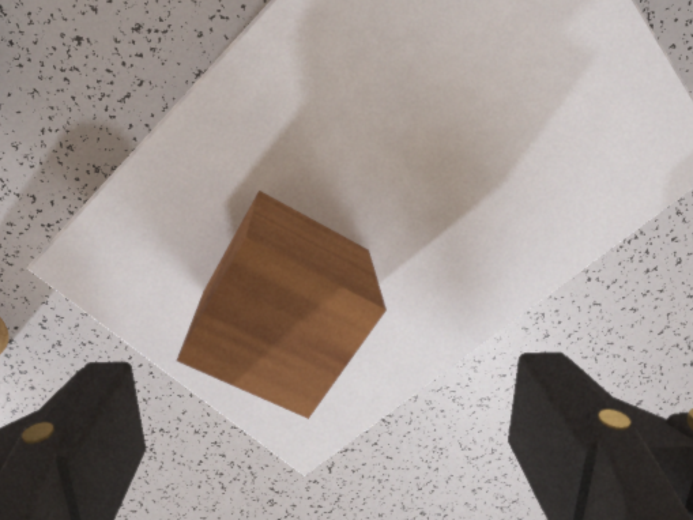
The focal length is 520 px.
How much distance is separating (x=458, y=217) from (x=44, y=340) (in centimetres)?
14.9

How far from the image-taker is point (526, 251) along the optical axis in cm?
12.8

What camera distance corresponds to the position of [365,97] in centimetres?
11.1

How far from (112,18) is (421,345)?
122 mm

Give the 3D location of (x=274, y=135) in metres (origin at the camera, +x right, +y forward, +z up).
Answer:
(-0.016, 0.112, 0.027)

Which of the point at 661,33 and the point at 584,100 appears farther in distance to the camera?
the point at 661,33

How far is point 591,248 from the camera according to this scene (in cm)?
12.9

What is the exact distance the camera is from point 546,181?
121 mm

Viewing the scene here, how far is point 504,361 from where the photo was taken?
197mm

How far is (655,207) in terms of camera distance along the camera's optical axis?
126mm

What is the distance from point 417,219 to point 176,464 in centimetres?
15.0

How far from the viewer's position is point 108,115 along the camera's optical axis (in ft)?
0.494

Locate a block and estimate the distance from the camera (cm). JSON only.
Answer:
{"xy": [283, 308], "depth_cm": 9.6}

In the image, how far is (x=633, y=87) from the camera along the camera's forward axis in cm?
11.4

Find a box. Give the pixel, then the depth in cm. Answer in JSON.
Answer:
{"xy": [402, 151], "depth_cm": 11.6}

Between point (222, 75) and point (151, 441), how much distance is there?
0.501 feet

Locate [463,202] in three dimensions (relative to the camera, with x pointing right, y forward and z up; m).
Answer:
(0.027, 0.122, 0.013)
